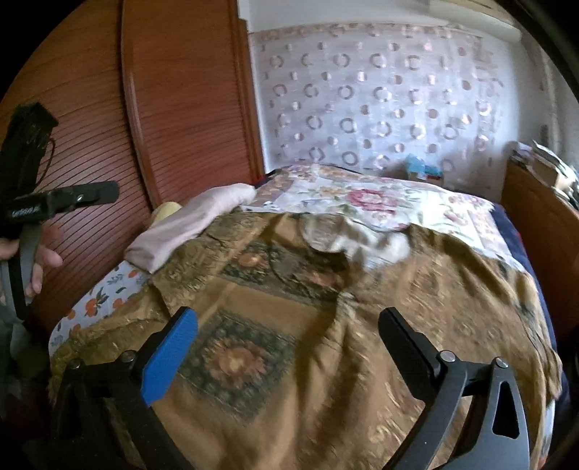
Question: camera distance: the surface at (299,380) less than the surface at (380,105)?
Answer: yes

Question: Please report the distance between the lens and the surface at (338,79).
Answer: about 144.5 cm

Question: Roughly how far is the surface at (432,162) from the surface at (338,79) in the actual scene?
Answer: about 103.9 cm

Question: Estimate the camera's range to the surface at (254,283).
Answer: about 26.3 cm

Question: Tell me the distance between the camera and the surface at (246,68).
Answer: about 97.5 cm

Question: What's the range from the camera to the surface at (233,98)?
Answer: about 98.5 cm

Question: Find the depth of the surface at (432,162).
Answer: about 149.3 cm

